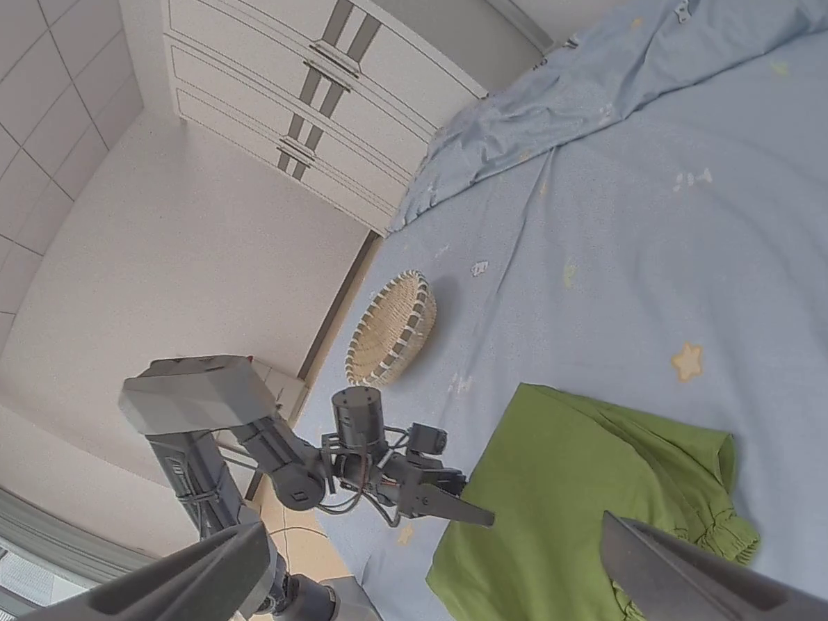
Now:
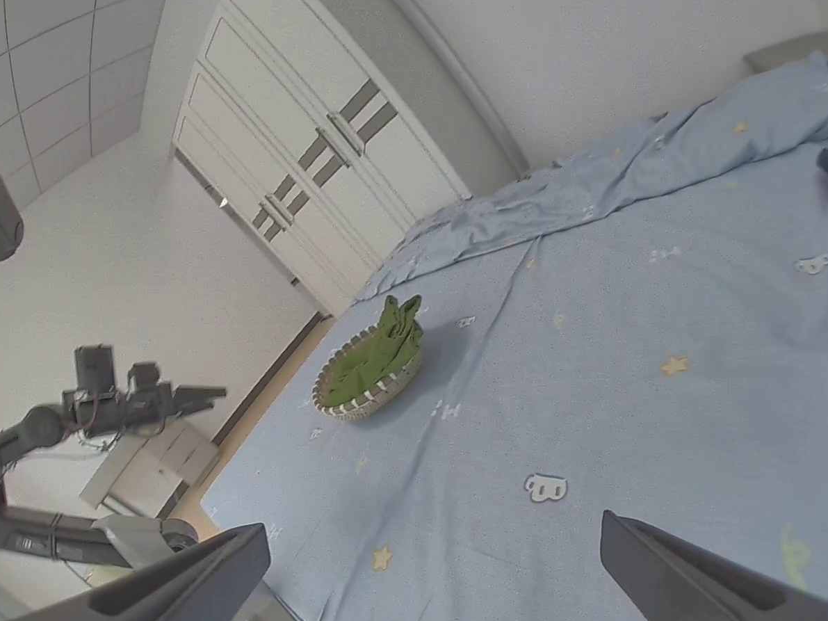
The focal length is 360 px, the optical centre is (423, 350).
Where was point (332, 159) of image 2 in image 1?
[331, 87]
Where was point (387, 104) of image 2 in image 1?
[367, 17]
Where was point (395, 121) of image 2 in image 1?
[381, 32]
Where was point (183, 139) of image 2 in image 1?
[184, 109]
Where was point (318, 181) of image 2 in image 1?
[326, 112]
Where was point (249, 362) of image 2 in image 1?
[318, 290]
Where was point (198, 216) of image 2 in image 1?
[228, 171]
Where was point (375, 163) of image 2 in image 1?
[376, 80]
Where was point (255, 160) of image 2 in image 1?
[258, 108]
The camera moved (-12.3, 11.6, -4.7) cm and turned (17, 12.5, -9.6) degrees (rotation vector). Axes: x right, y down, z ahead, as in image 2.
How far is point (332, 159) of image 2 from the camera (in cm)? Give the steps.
In image 1: (331, 87)
Lens distortion: too large to triangulate
Depth ≈ 162.8 cm
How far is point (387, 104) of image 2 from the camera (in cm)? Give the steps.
In image 1: (367, 17)
Lens distortion: too large to triangulate
Depth ≈ 129.4 cm
